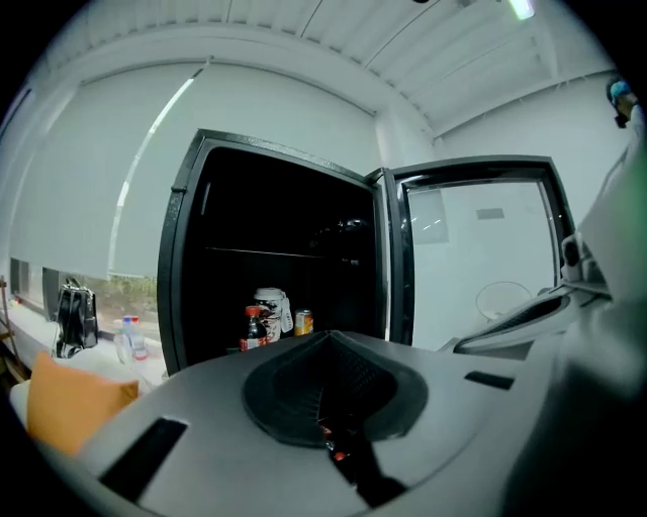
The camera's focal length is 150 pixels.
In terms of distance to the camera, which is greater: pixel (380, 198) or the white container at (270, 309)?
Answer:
The white container at (270, 309).
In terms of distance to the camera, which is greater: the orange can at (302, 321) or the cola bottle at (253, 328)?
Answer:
The orange can.
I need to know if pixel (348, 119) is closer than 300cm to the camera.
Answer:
Yep.
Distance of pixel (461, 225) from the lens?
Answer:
25.3cm.
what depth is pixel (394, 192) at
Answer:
26.7cm.
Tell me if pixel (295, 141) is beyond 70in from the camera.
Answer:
Nope.
